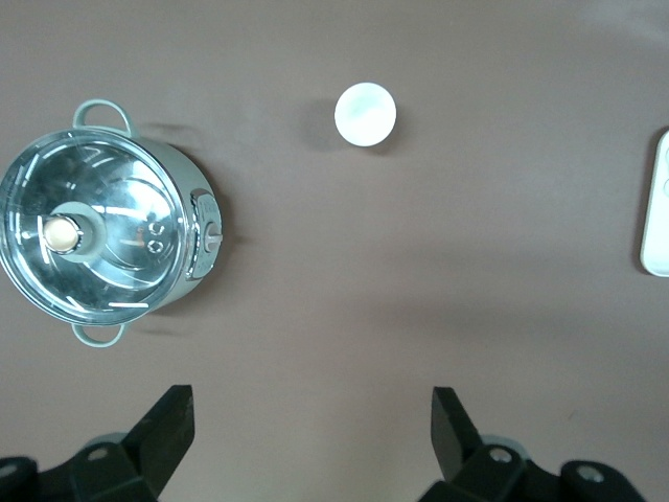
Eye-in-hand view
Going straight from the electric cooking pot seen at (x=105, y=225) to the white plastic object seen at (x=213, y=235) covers 5.0 inches.
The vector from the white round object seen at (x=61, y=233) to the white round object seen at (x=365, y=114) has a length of 14.9 inches.
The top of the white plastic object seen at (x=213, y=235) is 3.7 inches above the table.
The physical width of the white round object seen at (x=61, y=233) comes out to 1.5 inches.
